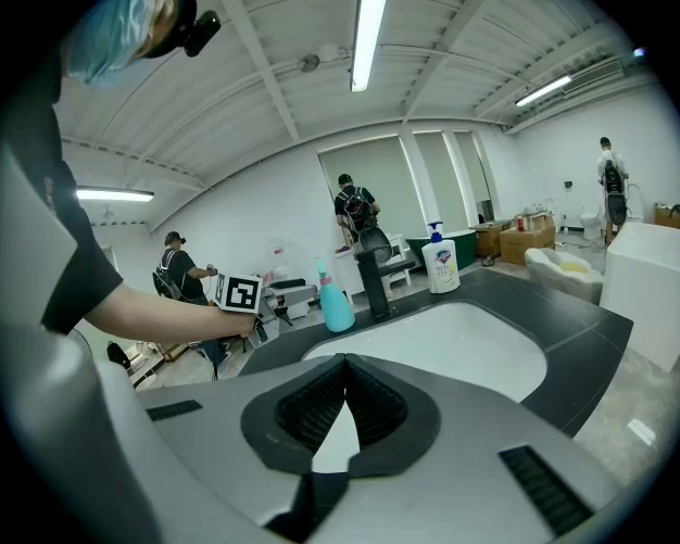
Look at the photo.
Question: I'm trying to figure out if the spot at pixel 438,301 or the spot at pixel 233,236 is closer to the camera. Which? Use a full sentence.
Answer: Of the two, the spot at pixel 438,301 and the spot at pixel 233,236, the one nearest the camera is the spot at pixel 438,301.

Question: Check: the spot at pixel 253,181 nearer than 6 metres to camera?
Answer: yes

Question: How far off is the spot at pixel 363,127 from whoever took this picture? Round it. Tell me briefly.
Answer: The depth of the spot at pixel 363,127 is 2.4 metres.

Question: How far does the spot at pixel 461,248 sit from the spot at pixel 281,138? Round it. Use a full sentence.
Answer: The estimated distance from the spot at pixel 461,248 to the spot at pixel 281,138 is 3.4 metres.

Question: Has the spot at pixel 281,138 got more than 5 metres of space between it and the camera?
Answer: no

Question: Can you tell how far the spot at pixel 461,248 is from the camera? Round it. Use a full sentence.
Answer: The camera sees the spot at pixel 461,248 at a depth of 2.2 metres.

